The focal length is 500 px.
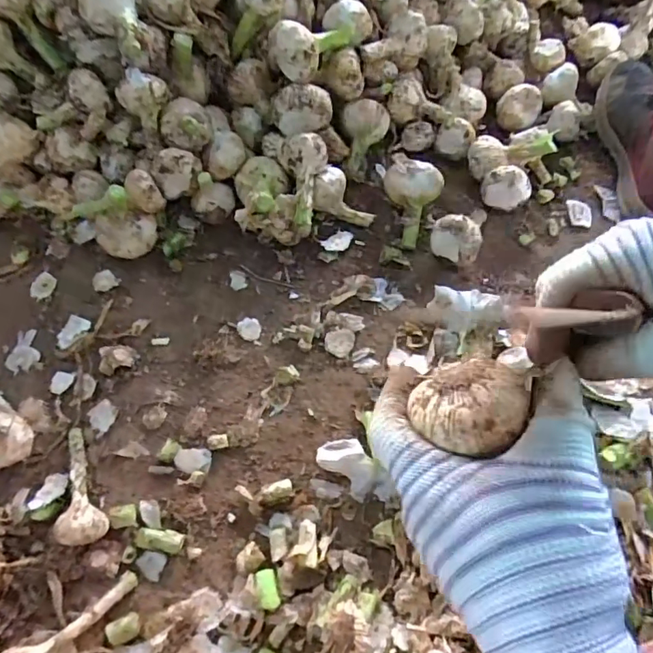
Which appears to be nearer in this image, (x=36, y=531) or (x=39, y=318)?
(x=36, y=531)

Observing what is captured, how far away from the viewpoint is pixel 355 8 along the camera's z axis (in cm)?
55.9

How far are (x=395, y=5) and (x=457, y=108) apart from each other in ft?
0.469

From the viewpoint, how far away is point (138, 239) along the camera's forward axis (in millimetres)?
556

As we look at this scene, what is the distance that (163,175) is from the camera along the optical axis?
0.542 m

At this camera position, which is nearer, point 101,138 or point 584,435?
point 584,435

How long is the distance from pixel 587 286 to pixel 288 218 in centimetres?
37.5

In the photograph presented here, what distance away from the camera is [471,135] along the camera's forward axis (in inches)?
24.00

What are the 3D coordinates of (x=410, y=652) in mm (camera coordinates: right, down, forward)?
(69, 267, 414)

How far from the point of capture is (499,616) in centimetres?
18.2

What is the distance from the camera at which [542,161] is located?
2.083 feet

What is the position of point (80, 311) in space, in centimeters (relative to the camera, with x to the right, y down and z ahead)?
(-26.7, -1.7, 55.7)

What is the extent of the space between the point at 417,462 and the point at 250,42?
0.555m

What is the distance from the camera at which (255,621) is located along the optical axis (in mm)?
431

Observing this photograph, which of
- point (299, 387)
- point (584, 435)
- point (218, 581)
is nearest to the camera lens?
point (584, 435)

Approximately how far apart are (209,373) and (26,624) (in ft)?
0.835

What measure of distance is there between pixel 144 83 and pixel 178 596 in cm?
49.1

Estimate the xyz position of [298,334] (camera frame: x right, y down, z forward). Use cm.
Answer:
(-2.9, 0.7, 52.7)

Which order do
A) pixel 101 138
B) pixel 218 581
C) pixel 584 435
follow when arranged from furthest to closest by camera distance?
pixel 101 138, pixel 218 581, pixel 584 435

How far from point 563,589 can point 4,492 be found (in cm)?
49.2

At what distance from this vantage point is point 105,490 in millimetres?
483

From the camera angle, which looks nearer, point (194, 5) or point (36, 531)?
point (36, 531)

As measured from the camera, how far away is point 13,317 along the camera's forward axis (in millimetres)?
554
